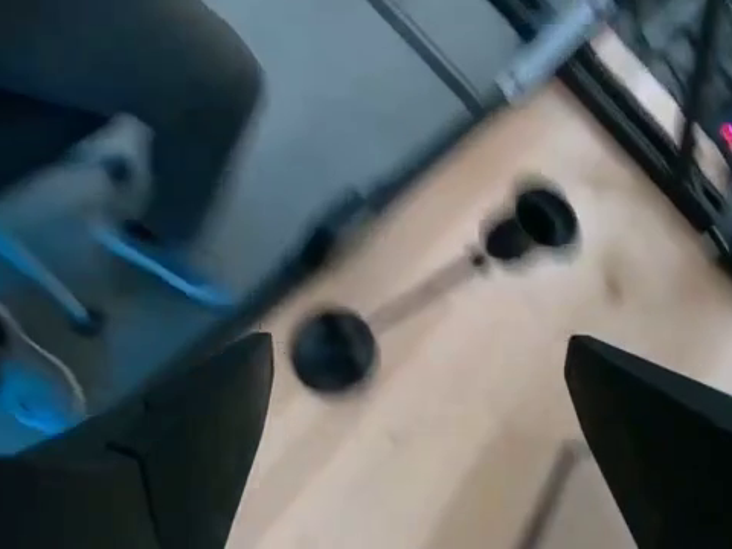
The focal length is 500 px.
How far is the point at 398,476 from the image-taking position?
1.194ft

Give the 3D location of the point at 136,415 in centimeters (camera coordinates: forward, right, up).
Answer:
(6.8, -3.1, -1.9)

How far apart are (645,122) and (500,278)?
1.134 ft

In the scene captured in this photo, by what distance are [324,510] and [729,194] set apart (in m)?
0.665

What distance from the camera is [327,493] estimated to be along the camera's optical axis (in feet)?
1.117

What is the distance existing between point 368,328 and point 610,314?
282 mm

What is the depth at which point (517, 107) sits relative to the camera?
57.0 cm

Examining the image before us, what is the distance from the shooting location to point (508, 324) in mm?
453

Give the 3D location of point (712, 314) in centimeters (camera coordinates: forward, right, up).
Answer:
(57.9, 41.6, -4.8)

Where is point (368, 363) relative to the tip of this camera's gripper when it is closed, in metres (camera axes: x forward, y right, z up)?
(0.269, -0.011, -0.050)

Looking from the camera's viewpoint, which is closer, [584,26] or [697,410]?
[697,410]

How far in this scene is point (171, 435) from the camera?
64 millimetres

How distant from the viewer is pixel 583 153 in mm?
588

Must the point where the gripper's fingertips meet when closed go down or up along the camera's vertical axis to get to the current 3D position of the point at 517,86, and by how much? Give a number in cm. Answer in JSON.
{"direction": "up", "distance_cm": 23.7}

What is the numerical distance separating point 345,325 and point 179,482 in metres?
0.313

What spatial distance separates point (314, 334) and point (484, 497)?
184 millimetres

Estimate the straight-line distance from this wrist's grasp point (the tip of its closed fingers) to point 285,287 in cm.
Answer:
28.2

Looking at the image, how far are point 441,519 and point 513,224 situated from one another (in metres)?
0.270

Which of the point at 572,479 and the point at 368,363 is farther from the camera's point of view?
the point at 572,479

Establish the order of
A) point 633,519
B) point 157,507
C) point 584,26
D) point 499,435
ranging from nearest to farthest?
point 157,507 < point 633,519 < point 499,435 < point 584,26

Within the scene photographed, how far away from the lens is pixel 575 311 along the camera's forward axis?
19.33 inches

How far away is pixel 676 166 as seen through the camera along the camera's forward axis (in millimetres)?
602

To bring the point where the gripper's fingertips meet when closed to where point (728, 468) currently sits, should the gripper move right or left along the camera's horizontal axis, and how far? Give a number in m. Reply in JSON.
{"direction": "right", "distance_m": 0.034}

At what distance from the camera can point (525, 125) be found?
0.564 metres

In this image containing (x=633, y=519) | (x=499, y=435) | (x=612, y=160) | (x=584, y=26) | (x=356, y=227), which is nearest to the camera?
(x=633, y=519)

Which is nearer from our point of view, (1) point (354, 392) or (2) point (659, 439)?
(2) point (659, 439)

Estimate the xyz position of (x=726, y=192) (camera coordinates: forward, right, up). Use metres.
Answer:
(0.656, 0.492, 0.111)
